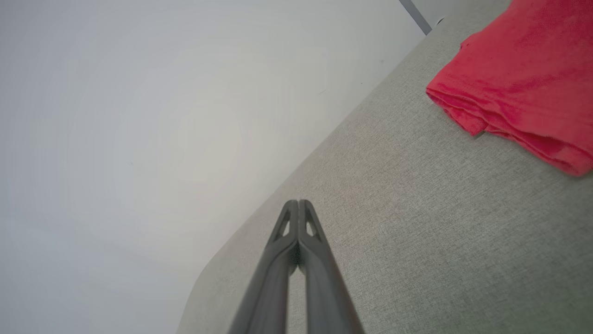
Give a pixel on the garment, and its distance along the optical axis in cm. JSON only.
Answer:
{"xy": [518, 74], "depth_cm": 15.3}

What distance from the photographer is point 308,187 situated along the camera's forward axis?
37.9 centimetres

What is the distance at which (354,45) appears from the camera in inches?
20.79

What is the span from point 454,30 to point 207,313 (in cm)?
60.7

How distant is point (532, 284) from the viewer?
0.119 meters

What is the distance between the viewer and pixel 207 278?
562 mm

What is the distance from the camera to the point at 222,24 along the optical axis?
1.573ft

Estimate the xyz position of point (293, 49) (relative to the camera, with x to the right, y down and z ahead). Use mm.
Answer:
(-7, -310, 522)

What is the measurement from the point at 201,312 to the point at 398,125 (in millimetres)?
499

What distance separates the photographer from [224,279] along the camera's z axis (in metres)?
0.450

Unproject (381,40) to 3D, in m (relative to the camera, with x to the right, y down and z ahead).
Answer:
(0.197, -0.336, 0.526)

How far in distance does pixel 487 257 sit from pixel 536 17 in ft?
0.567

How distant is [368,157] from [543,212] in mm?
176

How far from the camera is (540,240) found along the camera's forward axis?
0.407 ft

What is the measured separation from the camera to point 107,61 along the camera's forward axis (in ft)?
1.554

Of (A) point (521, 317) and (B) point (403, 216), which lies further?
(B) point (403, 216)

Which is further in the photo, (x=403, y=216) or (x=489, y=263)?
(x=403, y=216)

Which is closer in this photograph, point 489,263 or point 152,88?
point 489,263
